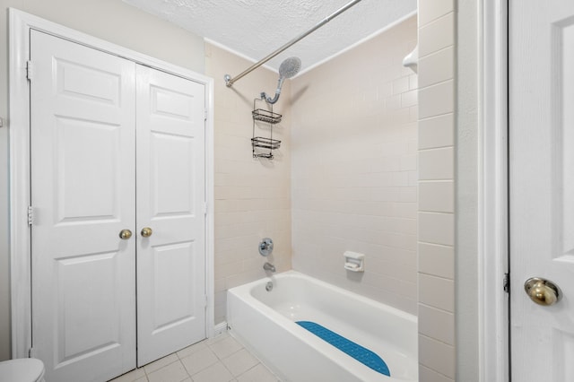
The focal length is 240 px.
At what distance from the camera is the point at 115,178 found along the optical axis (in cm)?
156

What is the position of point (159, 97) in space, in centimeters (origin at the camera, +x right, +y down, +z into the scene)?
(-93, -68, 174)

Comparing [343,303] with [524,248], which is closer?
[524,248]

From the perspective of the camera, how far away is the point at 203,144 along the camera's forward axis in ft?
6.40

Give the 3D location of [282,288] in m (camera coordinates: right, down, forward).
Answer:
(-0.04, 0.98, 2.41)

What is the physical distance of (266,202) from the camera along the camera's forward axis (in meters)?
2.40

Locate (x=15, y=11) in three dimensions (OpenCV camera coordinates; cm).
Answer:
(-143, -95, 125)

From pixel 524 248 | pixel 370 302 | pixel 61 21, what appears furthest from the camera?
pixel 370 302

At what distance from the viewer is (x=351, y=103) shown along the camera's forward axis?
82.0 inches

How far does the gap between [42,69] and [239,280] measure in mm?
1963

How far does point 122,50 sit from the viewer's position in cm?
158

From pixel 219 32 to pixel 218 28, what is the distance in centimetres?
6

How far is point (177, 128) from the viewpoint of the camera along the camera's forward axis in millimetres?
1812

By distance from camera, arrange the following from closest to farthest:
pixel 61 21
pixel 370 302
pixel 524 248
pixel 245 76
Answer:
pixel 524 248
pixel 61 21
pixel 370 302
pixel 245 76

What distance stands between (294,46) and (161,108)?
1246 millimetres

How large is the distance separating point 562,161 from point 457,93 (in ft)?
1.14

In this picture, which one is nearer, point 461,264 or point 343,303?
point 461,264

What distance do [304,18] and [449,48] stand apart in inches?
51.2

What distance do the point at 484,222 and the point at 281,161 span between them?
6.38ft

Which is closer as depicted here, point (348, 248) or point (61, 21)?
point (61, 21)

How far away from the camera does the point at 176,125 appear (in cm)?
181

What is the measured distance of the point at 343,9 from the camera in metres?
1.29

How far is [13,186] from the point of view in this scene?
124cm
